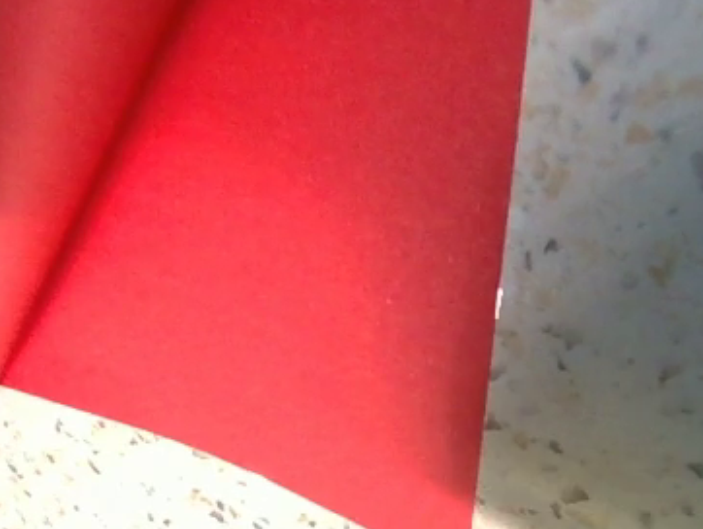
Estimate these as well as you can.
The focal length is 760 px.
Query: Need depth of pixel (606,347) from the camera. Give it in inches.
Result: About 3.2in.
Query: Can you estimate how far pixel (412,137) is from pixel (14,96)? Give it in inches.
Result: About 2.0in.
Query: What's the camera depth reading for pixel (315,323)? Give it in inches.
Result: About 4.1in.
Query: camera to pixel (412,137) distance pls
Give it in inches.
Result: About 3.3in.
